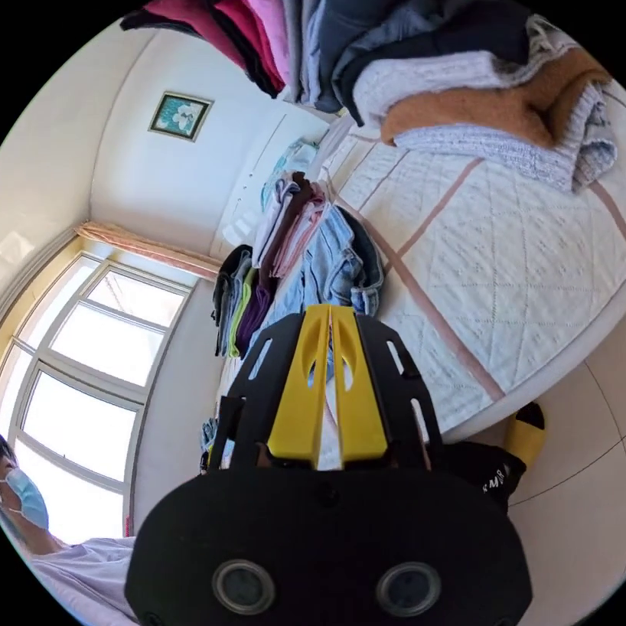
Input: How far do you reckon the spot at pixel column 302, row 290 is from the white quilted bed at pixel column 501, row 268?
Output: 33cm.
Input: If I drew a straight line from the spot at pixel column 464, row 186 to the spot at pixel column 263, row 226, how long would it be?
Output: 57cm.
